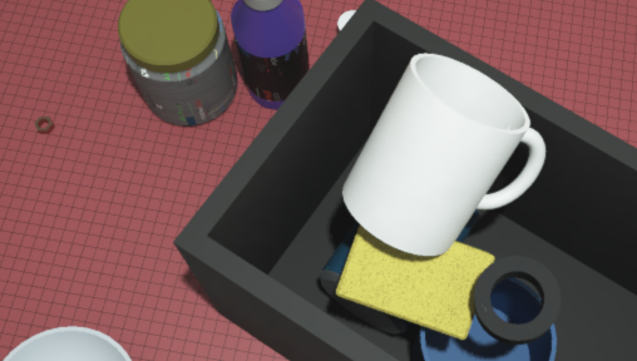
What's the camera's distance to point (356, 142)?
~25.8 inches
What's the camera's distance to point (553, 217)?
~23.5 inches
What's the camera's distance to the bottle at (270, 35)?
~23.7 inches
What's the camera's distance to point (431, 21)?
~28.6 inches
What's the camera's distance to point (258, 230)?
~21.9 inches
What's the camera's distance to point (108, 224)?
~26.1 inches
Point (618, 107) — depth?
~27.0 inches
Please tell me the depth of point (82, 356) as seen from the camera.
~24.2 inches
